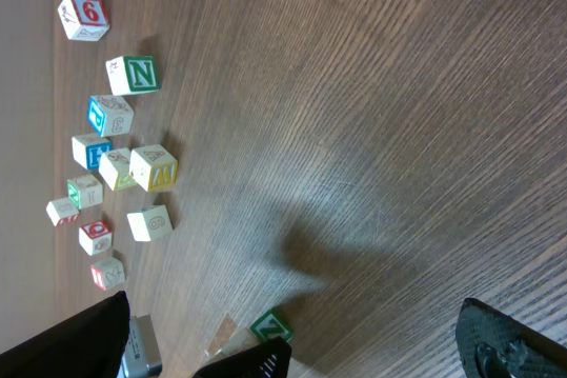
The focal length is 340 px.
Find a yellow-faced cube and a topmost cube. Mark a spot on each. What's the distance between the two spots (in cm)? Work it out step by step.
Yellow-faced cube: at (153, 167), depth ≈ 30.4 cm
Topmost cube: at (87, 31), depth ≈ 32.5 cm
Offset in the image plane ≈ 15.2 cm
Depth offset = 32.5 - 30.4 = 2.1 cm
Straight-line distance = sqrt(offset in the image plane^2 + depth offset^2) = sqrt(15.2^2 + 2.1^2) = 15.3 cm
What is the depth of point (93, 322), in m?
0.078
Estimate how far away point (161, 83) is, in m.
0.308
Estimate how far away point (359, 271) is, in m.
0.235
